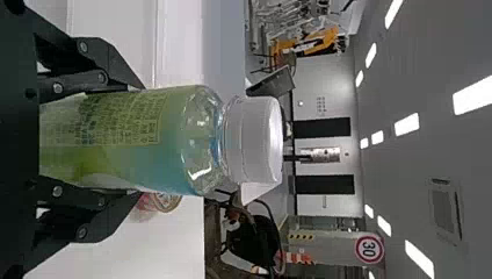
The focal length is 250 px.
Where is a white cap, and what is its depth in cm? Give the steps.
Pixel: (253, 136)
Edges: (254, 98), (254, 181)
Apparent size = 181 - 98 = 83 px
Actual size ≈ 3.8 cm
Depth = focal length · actual size / apparent size = 250 · 3.8 / 83 = 11.4 cm
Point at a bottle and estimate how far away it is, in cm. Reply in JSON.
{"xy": [161, 141], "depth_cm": 10.9}
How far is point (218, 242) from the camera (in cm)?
142.0
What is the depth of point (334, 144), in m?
6.680
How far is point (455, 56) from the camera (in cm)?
295.2
